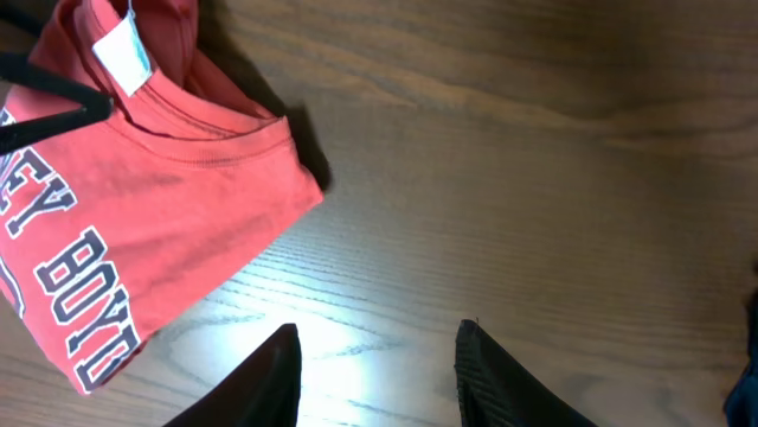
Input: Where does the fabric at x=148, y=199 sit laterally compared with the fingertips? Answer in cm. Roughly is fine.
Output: 16 centimeters to the left
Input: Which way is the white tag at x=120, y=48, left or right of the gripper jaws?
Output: left
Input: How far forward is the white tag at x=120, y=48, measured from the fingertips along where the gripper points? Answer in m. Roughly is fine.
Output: 0.18 meters
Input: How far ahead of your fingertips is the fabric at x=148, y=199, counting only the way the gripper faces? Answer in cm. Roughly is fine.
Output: 17 centimeters
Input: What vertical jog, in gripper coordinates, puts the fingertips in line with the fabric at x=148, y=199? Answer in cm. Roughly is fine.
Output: 3 centimeters down
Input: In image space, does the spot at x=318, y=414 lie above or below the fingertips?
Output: below
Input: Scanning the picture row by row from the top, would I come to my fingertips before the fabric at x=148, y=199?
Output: no
